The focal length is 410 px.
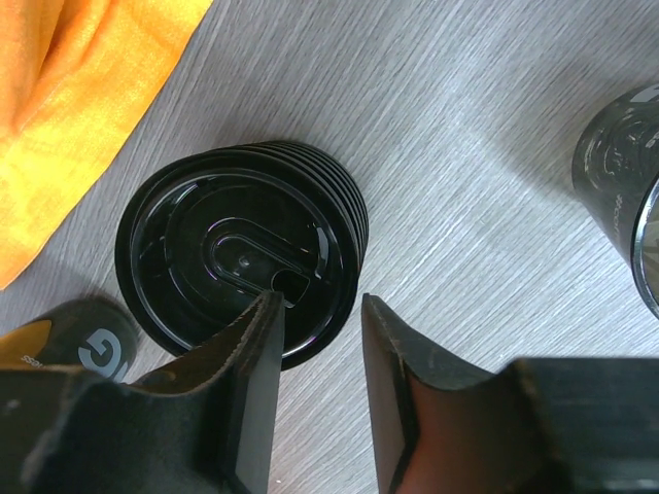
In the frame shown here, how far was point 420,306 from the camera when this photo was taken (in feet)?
0.808

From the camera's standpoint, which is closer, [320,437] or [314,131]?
[314,131]

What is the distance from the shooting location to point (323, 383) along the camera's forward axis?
286 millimetres

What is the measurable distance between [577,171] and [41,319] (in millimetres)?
315

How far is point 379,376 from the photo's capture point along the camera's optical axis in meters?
0.094

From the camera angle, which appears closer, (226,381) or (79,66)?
(226,381)

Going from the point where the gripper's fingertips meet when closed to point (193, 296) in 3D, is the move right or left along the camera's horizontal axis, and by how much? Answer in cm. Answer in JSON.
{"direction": "left", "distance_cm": 5.3}

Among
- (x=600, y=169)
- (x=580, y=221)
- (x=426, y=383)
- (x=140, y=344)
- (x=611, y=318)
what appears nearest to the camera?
(x=426, y=383)

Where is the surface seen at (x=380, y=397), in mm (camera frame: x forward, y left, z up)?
(93, -12, -34)

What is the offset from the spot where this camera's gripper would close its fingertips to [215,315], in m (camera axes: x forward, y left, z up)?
(0.015, 0.043, -0.009)

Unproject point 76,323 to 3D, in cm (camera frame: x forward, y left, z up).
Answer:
(25.2, 16.0, -4.7)

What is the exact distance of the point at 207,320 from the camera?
165mm

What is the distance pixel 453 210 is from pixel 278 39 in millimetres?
125

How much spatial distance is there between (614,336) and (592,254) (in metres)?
0.057

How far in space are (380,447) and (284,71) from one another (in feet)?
0.578

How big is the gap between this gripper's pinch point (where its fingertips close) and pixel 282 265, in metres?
0.021

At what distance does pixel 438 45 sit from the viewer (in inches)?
7.33

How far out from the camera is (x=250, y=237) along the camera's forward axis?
153 millimetres

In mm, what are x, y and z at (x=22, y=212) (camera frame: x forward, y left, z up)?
(260, 201, 24)

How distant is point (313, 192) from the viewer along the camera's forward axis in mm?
137

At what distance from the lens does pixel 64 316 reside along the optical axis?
25.4 cm

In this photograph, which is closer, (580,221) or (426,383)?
(426,383)

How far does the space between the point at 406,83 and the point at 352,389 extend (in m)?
0.201

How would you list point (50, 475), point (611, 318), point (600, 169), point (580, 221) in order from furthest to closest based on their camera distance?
point (611, 318) → point (580, 221) → point (600, 169) → point (50, 475)

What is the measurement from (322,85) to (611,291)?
0.633 feet

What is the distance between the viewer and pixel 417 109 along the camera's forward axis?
19.9 centimetres

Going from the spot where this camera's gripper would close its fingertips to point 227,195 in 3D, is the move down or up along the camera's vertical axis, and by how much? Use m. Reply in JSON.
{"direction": "up", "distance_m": 0.038}
